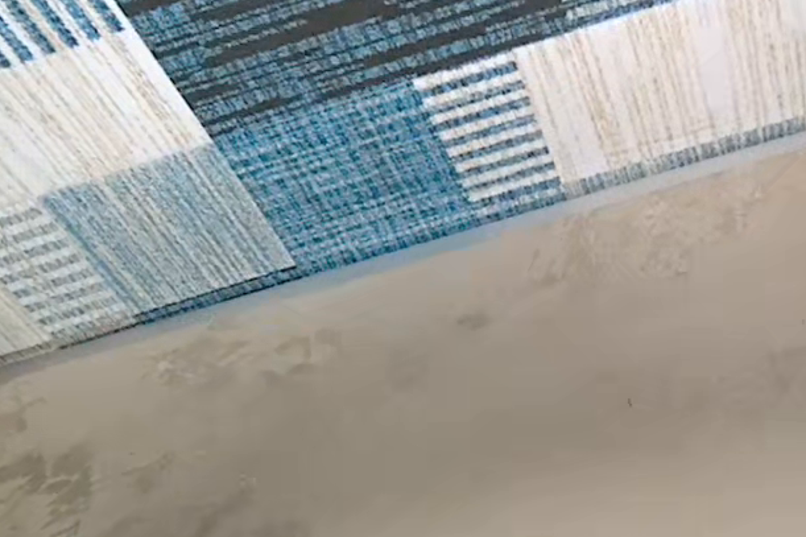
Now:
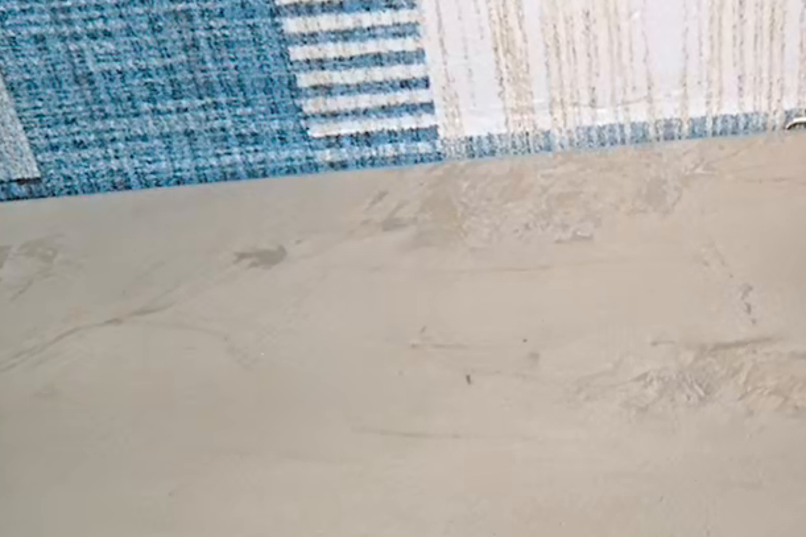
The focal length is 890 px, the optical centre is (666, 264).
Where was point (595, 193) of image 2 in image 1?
[685, 227]
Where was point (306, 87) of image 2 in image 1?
[463, 171]
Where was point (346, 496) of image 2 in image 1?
[576, 496]
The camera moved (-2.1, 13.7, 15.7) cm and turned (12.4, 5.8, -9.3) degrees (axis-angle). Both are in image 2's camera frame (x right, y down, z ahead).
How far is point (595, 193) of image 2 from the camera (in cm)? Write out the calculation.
Same point in image 1: (685, 227)
Lens distortion: small
Without the rotation = (685, 227) rotated by (-12.4, -5.8, 9.3) degrees = (584, 417)
Parallax in y = 417 - 193 = 224 px
Pixels from centre = 417 - 264 = 153 px
Depth = (focal length * move down - pixels from centre * move ahead) / parallax = (890 * 13.7 - 153 * 15.7) / 224 = (12193 - 2402.1) / 224 = 9790.9 / 224 = 43.7 cm
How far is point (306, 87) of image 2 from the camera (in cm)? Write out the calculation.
Same point in image 1: (463, 171)
Lens distortion: small, but non-square pixels can throw off triangulation
Depth by eye ≈ 48.2 cm
